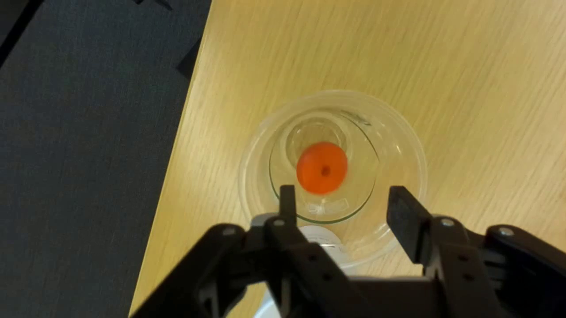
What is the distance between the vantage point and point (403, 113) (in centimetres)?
26.3

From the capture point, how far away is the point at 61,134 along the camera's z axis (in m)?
1.327

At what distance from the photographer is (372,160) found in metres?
0.272

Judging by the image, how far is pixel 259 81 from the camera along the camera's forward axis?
10.24 inches

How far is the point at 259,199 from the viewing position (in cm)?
28.2

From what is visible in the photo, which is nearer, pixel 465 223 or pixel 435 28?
pixel 435 28

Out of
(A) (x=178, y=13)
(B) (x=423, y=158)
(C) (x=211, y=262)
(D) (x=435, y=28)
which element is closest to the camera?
(C) (x=211, y=262)

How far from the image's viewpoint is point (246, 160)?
0.274 meters

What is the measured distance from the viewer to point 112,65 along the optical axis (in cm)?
126.0

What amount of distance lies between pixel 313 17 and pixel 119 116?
1.260 m

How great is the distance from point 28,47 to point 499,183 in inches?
62.82

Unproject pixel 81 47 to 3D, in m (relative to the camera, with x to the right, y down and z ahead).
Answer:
(-0.782, -0.440, 1.250)

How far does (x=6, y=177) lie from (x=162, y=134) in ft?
2.330

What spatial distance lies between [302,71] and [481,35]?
139mm

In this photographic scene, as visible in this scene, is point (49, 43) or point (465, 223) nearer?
point (465, 223)

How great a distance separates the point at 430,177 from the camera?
27.3 centimetres

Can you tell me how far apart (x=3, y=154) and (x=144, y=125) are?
62.3 centimetres

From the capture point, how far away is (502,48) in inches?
9.83

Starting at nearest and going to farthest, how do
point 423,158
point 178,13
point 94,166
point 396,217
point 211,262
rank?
point 211,262
point 396,217
point 423,158
point 178,13
point 94,166

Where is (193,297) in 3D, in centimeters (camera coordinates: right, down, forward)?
(-2.4, 3.6, 8.6)

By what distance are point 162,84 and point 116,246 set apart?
2.437ft

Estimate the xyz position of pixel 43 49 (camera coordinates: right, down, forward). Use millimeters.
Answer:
(-935, -433, 1256)
